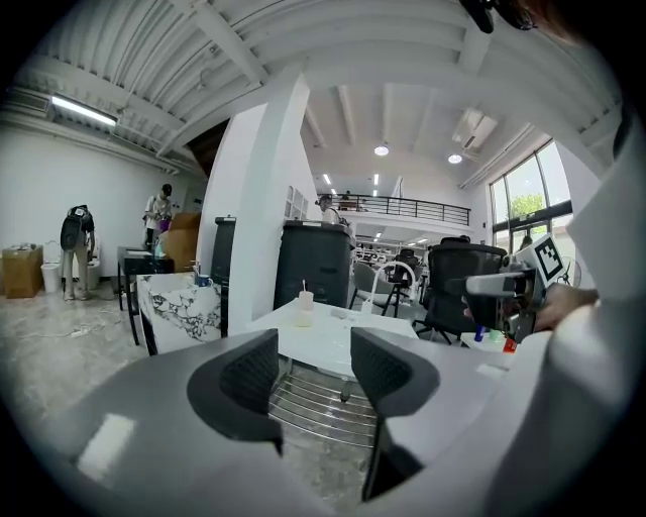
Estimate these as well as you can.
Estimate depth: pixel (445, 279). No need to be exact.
Roughly 88 centimetres.
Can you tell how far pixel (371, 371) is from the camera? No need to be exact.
Approximately 7 centimetres.
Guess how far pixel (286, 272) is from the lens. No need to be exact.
Close to 111 centimetres.
